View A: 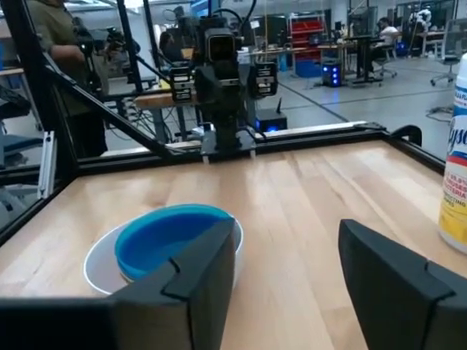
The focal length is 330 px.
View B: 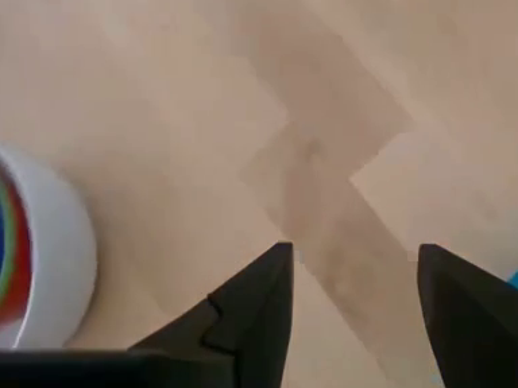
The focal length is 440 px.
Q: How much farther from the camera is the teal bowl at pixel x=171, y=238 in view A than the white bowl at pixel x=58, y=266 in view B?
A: 13.9 cm
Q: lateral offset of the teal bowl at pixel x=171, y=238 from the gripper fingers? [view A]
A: 11.2 cm to the left
